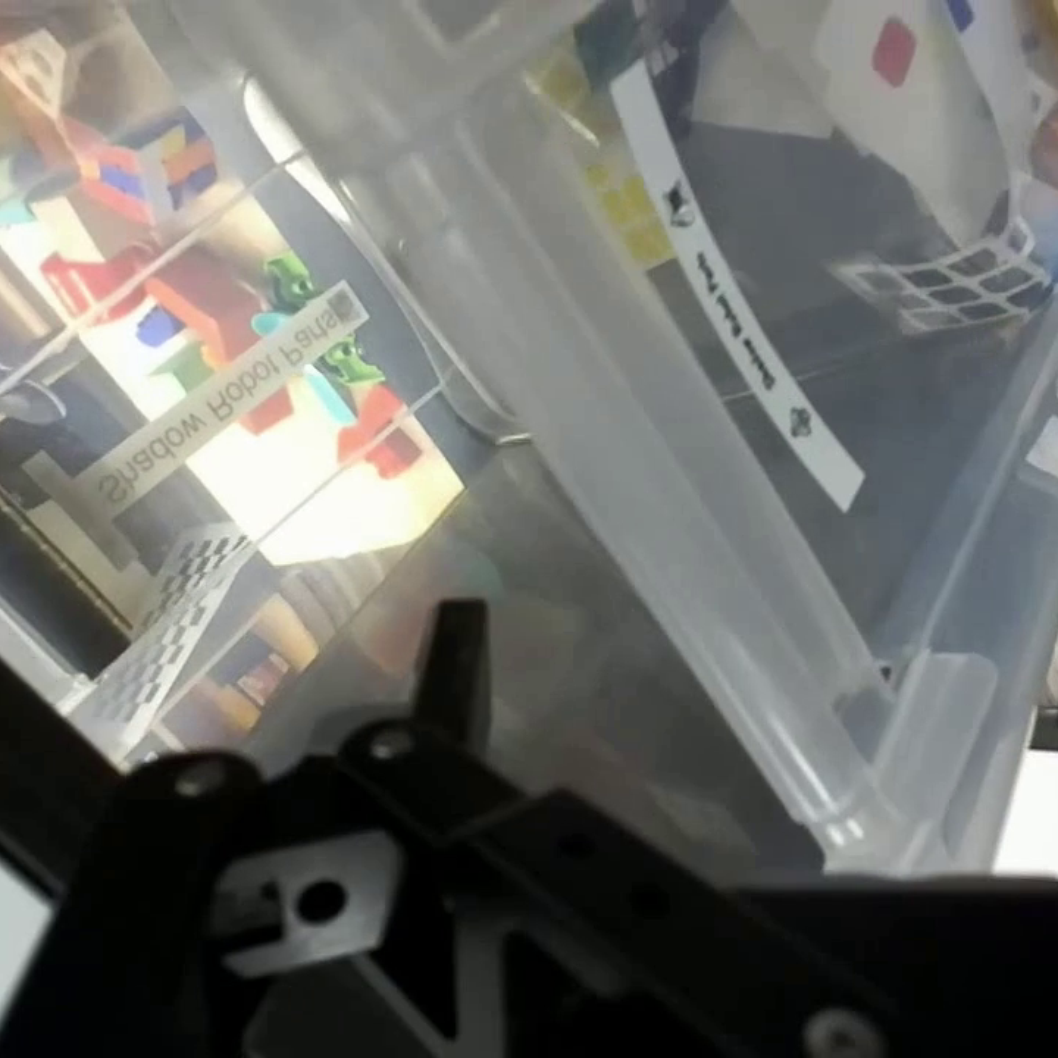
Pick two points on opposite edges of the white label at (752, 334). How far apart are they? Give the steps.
Physical span ≈ 9.3 cm
Opposite edges: (615, 79), (846, 509)
Apparent span = √((846 − 615)² + (509 − 79)²) = 488 px
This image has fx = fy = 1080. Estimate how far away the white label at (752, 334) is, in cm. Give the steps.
Depth = focal length × physical span ÷ apparent span = 1080 × 9.3 ÷ 488 = 20.6 cm
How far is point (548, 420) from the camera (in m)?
0.140
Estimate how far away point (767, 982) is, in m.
0.074
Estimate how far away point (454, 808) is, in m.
0.104
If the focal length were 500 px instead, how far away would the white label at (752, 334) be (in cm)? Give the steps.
Depth = focal length × physical span ÷ apparent span = 500 × 9.3 ÷ 488 = 9.5 cm
